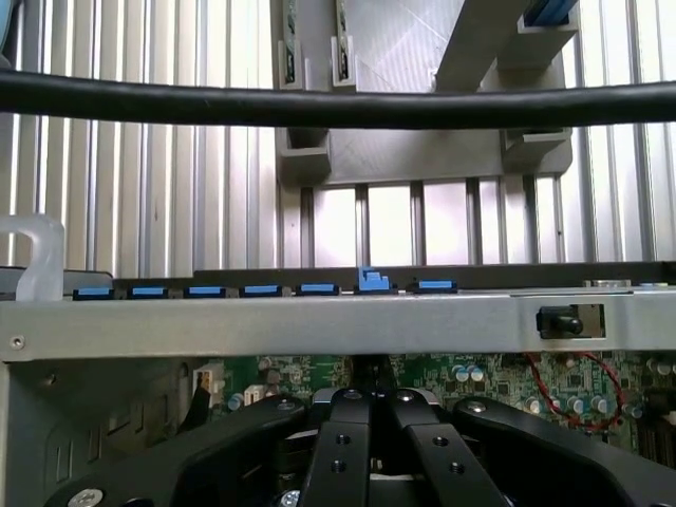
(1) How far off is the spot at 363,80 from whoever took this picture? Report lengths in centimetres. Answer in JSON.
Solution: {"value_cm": 29.8}
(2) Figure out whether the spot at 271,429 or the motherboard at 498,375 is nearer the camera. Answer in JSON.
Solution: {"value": "spot at 271,429"}
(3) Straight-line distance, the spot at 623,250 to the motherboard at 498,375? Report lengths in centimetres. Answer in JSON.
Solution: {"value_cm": 12.8}
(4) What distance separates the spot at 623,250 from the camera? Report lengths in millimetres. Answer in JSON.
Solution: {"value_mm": 287}
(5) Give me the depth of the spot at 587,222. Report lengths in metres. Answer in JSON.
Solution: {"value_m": 0.290}
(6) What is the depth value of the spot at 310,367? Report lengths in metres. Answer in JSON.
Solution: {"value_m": 0.272}
